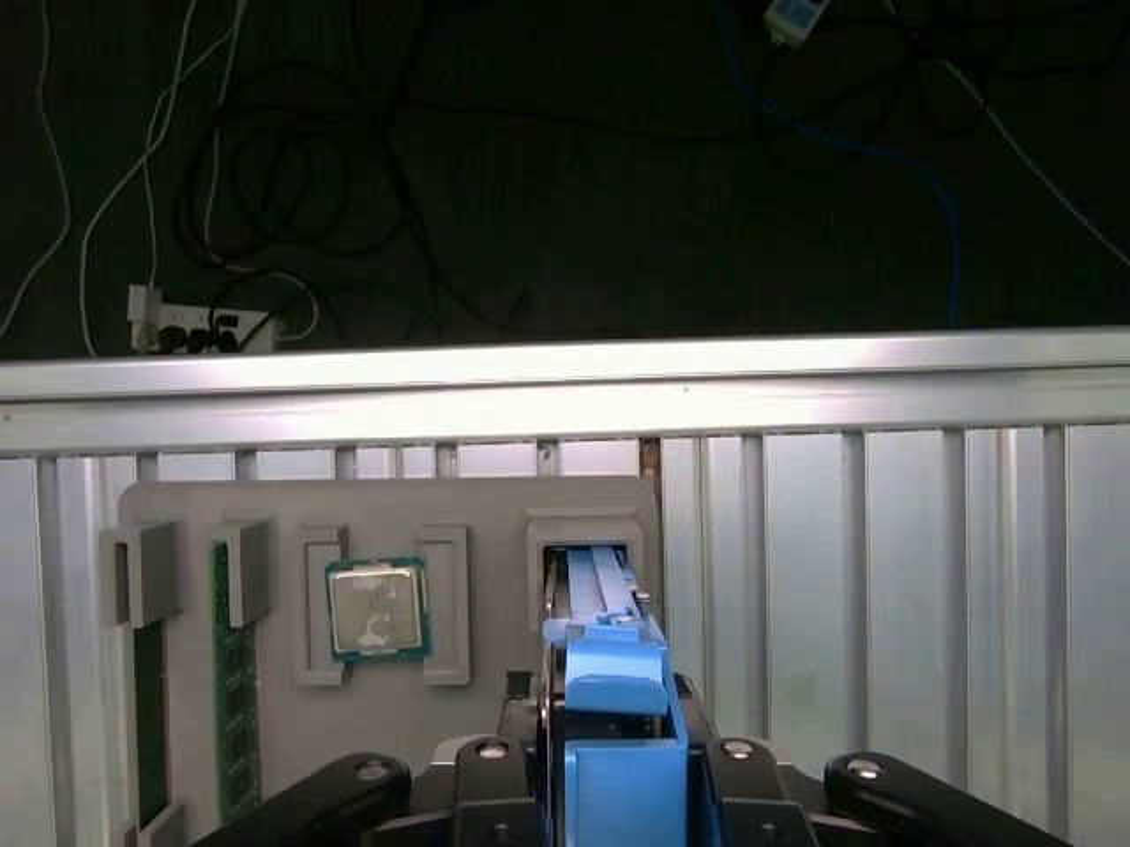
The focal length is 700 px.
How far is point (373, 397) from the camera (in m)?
0.274
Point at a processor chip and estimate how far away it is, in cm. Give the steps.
Location: (378, 595)
Opposite edges: (374, 559), (381, 658)
Size in pixels = √((381 − 374)² + (658 − 559)²) = 99 px
Physical size ≈ 3.7 cm
Depth = focal length × physical size ÷ size in pixels = 700 × 3.7 ÷ 99 = 26.2 cm
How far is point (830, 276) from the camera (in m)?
1.103
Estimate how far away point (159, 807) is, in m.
0.263
